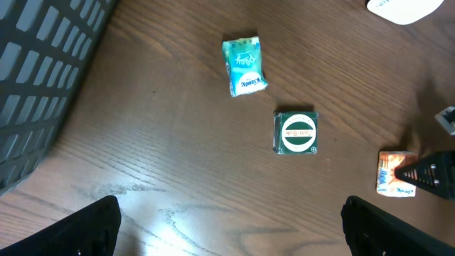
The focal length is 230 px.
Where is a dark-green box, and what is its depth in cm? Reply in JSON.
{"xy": [296, 124], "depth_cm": 34.1}
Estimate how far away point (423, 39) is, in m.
0.40
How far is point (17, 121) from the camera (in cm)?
18.9
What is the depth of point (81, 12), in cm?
21.4
